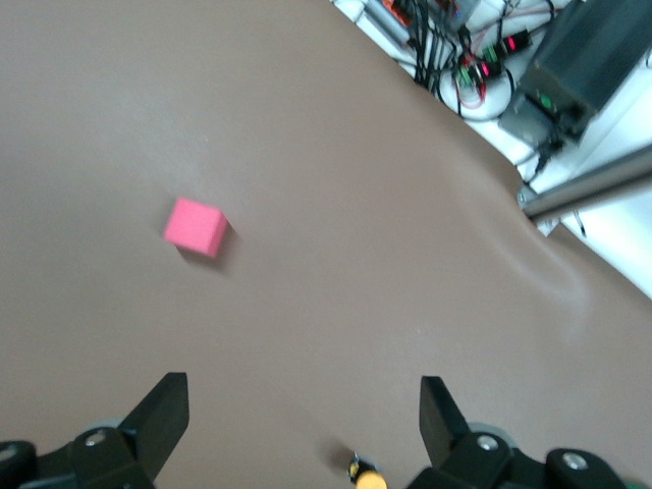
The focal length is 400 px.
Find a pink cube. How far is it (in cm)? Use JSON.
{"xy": [196, 228], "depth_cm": 51.4}
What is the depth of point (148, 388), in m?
0.54
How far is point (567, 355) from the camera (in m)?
0.60
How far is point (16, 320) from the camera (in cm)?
53.4
